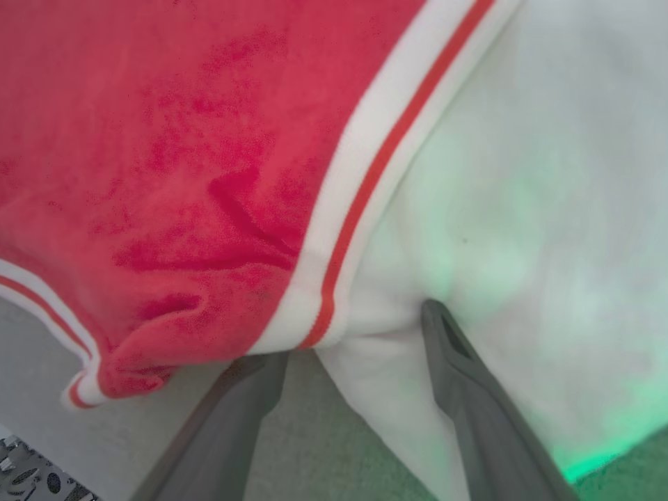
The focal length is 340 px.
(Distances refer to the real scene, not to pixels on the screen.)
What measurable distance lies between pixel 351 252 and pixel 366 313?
0.018 metres

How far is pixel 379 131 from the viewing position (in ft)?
0.299

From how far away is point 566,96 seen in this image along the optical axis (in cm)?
8.4

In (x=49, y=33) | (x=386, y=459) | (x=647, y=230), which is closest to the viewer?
(x=647, y=230)

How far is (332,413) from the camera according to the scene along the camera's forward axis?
0.105 meters

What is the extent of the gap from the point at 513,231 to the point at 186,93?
104 millimetres

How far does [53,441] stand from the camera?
0.134 meters

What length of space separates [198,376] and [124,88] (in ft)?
0.323

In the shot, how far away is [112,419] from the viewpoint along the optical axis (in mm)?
126

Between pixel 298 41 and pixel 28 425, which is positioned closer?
pixel 298 41

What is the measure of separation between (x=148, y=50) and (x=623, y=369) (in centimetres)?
16.4

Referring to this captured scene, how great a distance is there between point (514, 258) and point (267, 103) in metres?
0.081

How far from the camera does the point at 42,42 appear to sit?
0.136 metres

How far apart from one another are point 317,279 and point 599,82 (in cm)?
8.5

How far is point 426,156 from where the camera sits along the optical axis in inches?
3.64

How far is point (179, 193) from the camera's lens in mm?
107

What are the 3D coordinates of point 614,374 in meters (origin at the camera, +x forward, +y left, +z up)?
(0.075, -0.067, -0.029)

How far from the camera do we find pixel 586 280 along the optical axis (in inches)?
3.20

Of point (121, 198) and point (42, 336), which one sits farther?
point (42, 336)

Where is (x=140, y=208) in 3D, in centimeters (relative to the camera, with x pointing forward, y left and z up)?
(11.1, 6.0, 1.3)

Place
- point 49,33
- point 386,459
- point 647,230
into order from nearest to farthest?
point 647,230 → point 386,459 → point 49,33

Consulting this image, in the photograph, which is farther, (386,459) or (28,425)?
(28,425)

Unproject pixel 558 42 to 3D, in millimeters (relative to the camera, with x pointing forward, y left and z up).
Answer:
(82, -54, 51)
